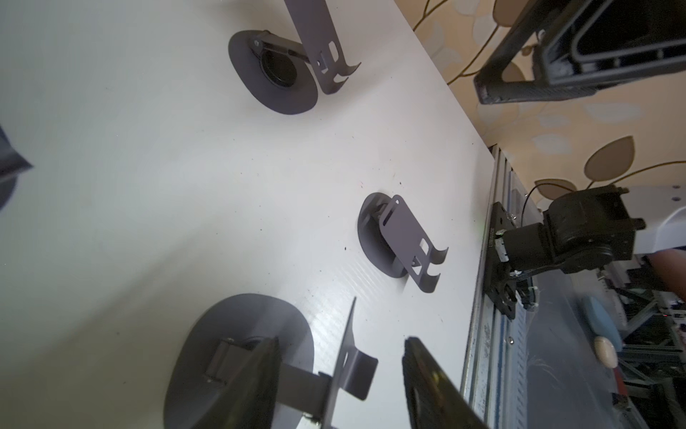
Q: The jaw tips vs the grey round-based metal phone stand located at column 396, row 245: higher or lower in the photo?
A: Lower.
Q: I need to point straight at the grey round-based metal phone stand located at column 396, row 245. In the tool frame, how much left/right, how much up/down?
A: 5.2 cm to the right and 4.1 cm down.
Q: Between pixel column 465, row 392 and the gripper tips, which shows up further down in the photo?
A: Pixel column 465, row 392.
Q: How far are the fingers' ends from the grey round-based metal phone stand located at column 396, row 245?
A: Roughly 14.7 cm.
